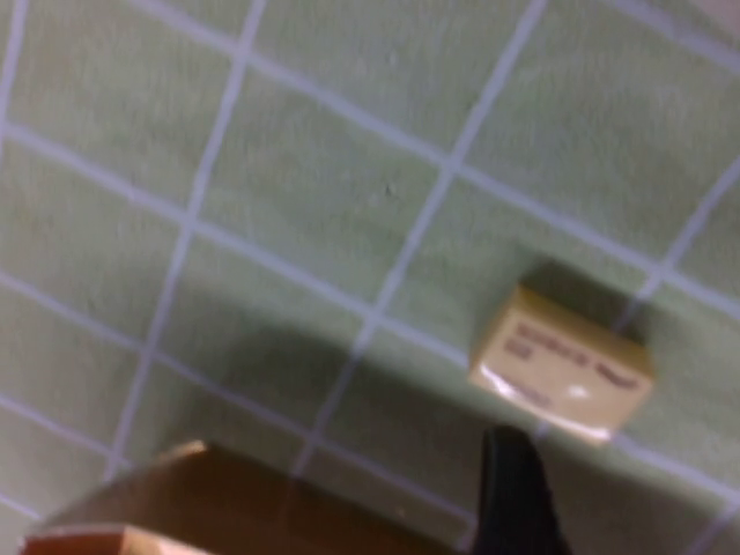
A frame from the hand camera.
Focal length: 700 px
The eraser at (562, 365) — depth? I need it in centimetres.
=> That's 14.3cm.
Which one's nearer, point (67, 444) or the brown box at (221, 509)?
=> Looks like the brown box at (221, 509).
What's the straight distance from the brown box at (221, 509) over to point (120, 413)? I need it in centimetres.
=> About 4.5cm.
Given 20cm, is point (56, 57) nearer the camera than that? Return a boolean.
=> true
